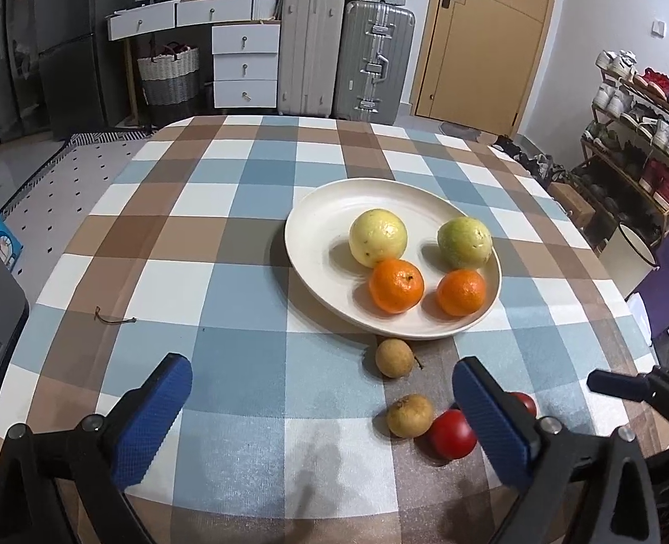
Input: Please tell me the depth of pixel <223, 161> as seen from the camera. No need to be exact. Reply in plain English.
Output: Maybe 0.38 m.
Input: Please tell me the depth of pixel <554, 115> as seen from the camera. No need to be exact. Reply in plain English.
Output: Maybe 1.91 m.
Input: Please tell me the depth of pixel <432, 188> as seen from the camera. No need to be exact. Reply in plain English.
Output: Maybe 0.40 m.
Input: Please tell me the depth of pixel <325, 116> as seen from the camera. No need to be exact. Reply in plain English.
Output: Maybe 1.69 m.
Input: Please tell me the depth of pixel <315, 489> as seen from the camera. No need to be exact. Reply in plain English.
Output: Maybe 0.15 m.
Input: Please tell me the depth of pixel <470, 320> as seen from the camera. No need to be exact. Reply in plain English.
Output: Maybe 0.23 m.
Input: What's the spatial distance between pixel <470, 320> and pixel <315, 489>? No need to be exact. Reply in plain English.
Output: Looks like 0.17 m.
